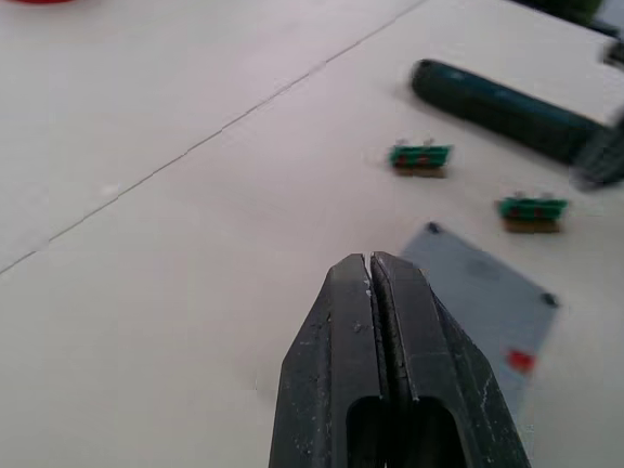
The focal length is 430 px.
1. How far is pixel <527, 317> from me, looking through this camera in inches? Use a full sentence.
The distance between the lens and pixel <527, 317> is 7.2 inches.
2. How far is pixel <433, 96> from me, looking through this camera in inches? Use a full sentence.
The distance between the lens and pixel <433, 96> is 15.0 inches.
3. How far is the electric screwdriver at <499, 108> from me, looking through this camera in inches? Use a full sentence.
The distance between the lens and the electric screwdriver at <499, 108> is 13.9 inches.
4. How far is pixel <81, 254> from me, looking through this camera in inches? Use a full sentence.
The distance between the lens and pixel <81, 254> is 9.7 inches.
